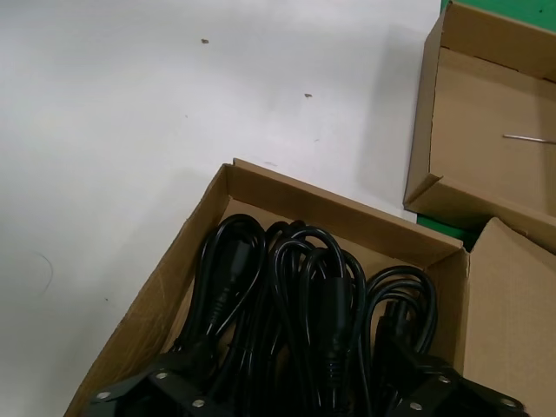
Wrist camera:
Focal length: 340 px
Operator: Report the depth difference of point <122, 247> with respect to point <232, 351>. I need it in m.
Robot: 0.044
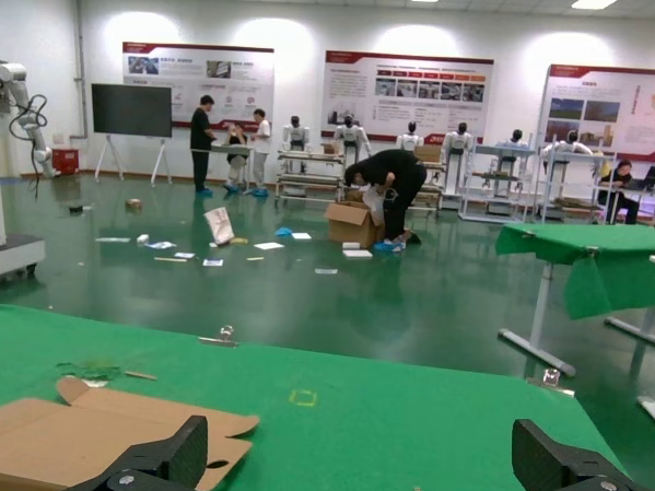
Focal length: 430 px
Operator: Report the depth difference of point <27, 19> with respect to point <21, 77>. I need it in m.
Robot: 3.214
